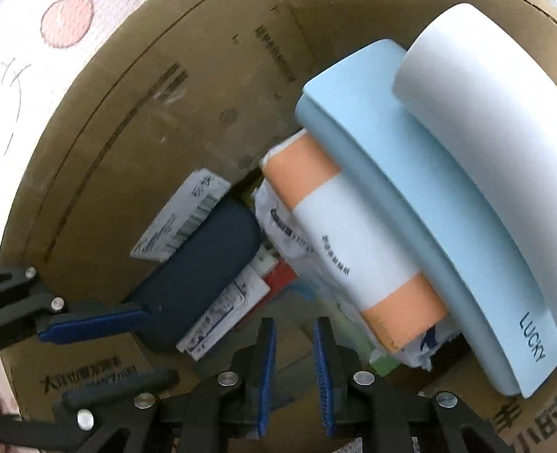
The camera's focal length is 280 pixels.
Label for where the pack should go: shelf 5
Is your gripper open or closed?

Your gripper is open.

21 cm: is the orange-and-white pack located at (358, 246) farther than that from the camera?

no

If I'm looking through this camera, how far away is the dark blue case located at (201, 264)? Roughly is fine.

19 cm

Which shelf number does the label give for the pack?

The label says the pack should go on shelf 5.

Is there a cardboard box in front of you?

Yes, you are looking into a cardboard box.

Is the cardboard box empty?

No, there are several items inside the box.

